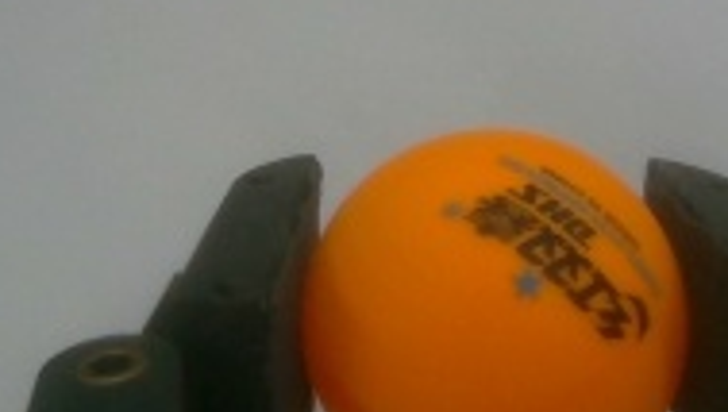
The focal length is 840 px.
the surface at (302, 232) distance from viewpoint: 8.5 centimetres.
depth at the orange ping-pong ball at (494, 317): 6.7 centimetres.
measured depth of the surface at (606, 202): 7.6 centimetres.
